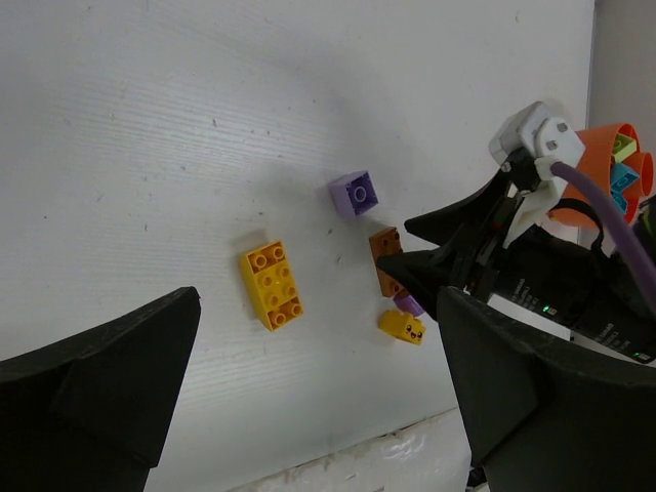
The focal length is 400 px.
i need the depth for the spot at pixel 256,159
30.6 cm
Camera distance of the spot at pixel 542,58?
58.9 cm
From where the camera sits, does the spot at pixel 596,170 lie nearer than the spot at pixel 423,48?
no
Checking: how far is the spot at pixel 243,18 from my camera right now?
29.2 cm
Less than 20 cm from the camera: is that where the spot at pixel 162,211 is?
no
